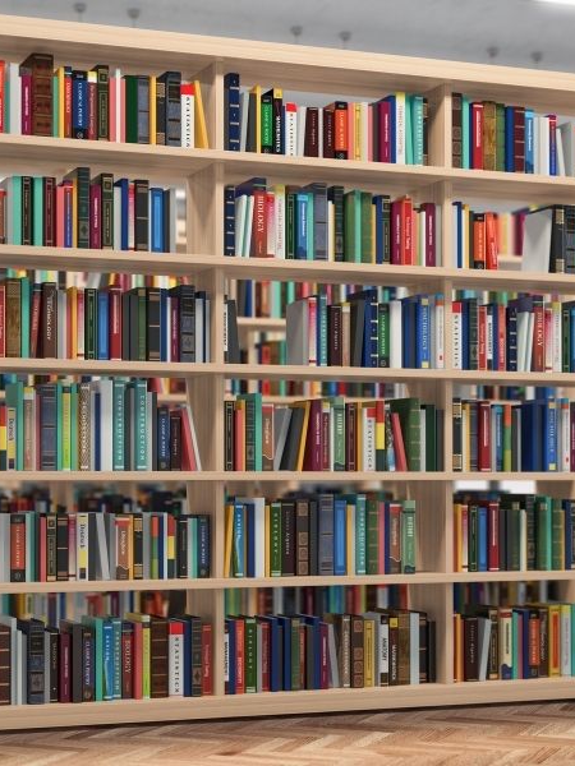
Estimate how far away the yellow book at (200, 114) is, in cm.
546.5
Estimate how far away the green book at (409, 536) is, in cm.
568.0
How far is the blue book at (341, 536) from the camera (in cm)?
559.4
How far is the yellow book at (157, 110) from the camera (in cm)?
539.1
